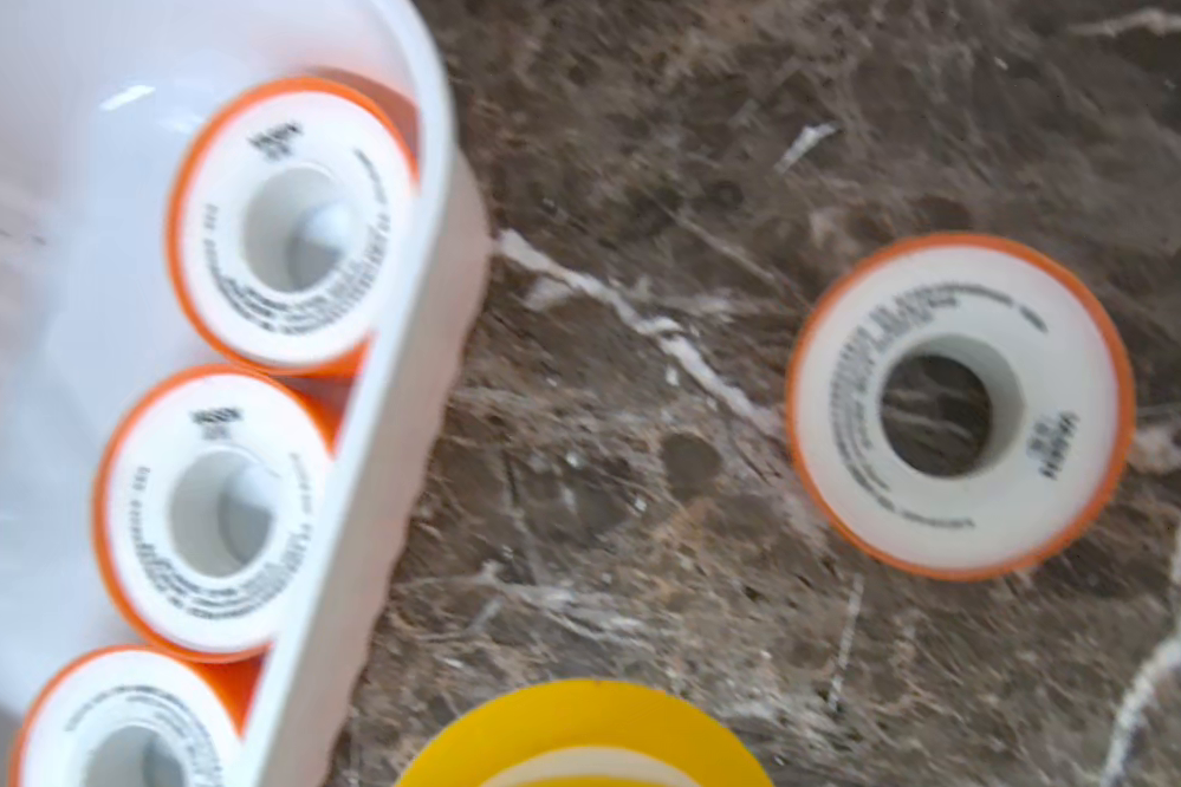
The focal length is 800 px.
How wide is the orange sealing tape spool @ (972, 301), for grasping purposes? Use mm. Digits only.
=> 73
